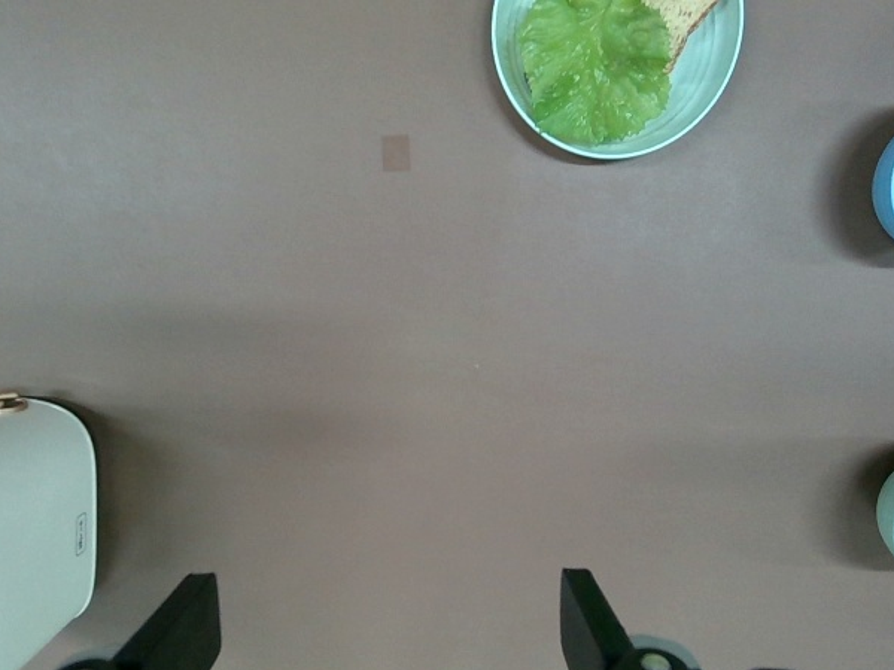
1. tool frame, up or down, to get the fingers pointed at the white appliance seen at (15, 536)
down
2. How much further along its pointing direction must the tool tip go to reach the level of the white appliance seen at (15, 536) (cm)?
29.0 cm
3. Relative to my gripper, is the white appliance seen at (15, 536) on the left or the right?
left
